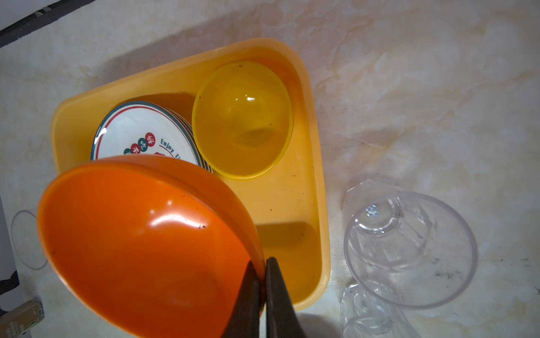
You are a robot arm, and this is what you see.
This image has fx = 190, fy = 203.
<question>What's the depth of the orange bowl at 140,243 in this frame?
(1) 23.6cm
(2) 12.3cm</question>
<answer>2</answer>
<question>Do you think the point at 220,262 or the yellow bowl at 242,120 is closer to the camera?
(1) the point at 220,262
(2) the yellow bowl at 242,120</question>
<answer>1</answer>
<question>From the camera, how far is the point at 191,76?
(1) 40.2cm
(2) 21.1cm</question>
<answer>2</answer>
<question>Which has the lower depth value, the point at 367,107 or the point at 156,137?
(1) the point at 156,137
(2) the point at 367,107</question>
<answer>2</answer>
